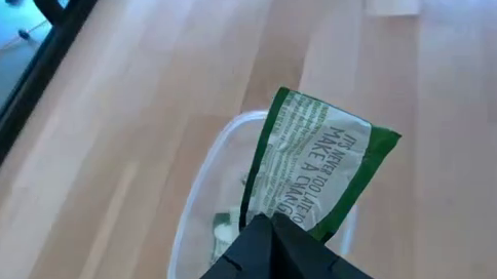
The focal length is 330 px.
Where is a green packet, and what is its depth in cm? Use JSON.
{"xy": [322, 149], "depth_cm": 11.1}
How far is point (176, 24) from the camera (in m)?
0.382
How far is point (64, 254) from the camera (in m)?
0.273
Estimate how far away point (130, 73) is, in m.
0.361
